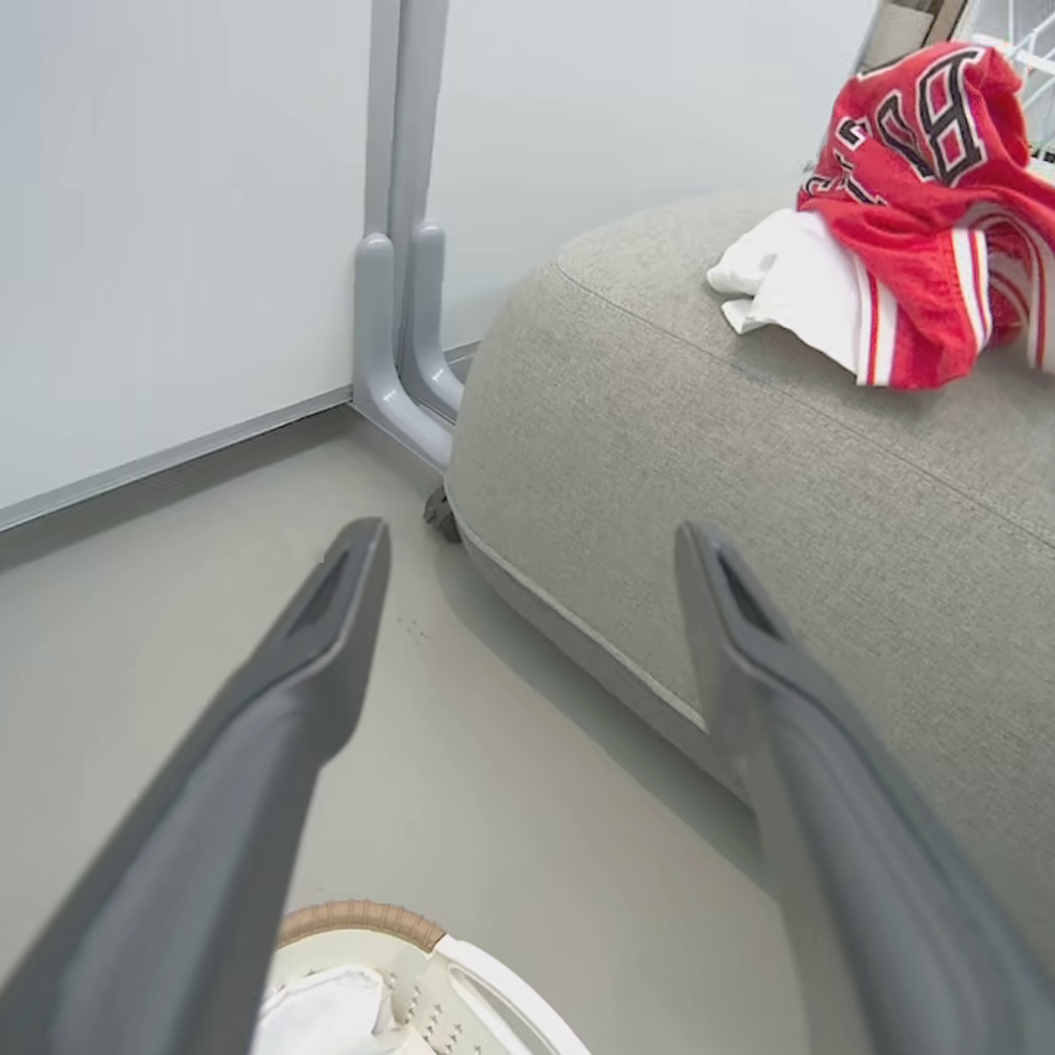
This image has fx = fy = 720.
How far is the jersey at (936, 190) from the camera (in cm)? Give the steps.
Actual span ≈ 14.7 cm
Edge pixels: (892, 63), (990, 344)
Span in pixels = sqrt((990 - 892)^2 + (344 - 63)^2) = 298 px
Depth = focal length * actual span / span in pixels = 720 * 14.7 / 298 = 35.5 cm
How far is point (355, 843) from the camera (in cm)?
48.1
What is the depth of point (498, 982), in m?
0.30
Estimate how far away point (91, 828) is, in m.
0.45
